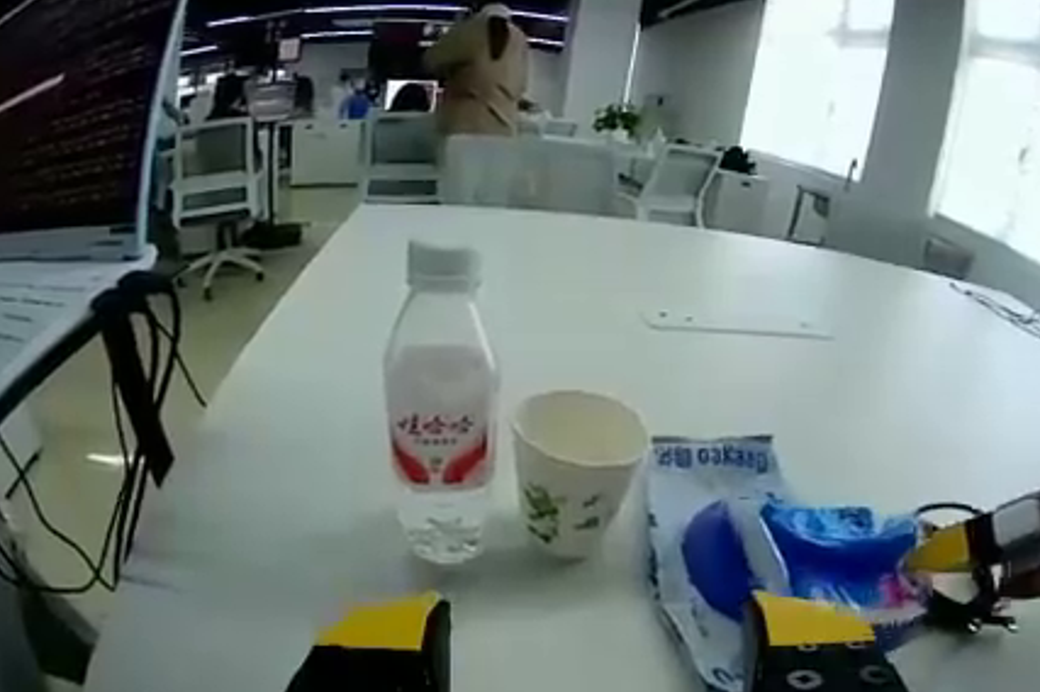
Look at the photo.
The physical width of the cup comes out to 6.2 cm.
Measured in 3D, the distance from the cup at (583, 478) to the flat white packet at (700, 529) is 9.6 cm.
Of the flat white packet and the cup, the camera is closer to the cup.
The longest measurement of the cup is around 9.7 cm.
